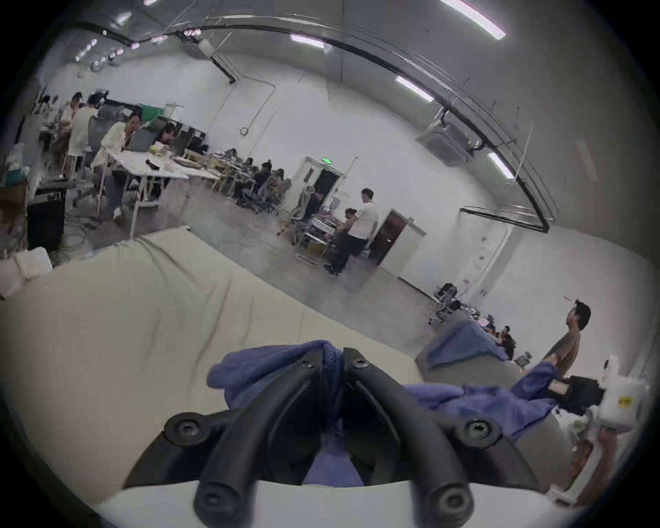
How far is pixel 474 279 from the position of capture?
247.76 inches

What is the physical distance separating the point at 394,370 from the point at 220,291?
1110 mm

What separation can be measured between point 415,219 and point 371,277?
3.202 m

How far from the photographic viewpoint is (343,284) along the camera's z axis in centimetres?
359.0

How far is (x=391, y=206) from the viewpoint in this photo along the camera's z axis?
21.746 feet

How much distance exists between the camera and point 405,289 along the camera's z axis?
21.184 ft

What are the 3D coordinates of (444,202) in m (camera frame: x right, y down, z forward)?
(4.355, -2.358, 6.455)

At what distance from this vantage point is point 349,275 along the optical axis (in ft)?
13.918

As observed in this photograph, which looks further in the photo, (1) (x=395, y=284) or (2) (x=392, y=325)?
(1) (x=395, y=284)

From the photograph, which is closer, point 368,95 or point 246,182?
point 246,182

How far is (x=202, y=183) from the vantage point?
4.176m

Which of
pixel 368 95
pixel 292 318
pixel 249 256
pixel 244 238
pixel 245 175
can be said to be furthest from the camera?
pixel 368 95

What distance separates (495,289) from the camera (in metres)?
5.768

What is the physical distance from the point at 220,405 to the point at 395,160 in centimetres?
751.1

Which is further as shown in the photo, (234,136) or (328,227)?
(234,136)

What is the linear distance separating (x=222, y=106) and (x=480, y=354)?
388.49 inches

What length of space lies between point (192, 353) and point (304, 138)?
7.285m

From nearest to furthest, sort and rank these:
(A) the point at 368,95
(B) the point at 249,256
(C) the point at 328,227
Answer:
(B) the point at 249,256
(C) the point at 328,227
(A) the point at 368,95

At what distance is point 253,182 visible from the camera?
4172 millimetres

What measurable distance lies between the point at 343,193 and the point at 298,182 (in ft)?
5.439

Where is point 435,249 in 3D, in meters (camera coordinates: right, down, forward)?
(4.143, -0.612, 6.994)

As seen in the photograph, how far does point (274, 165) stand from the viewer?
6311 millimetres

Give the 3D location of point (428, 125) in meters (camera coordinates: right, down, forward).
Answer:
(3.385, -4.793, 5.070)
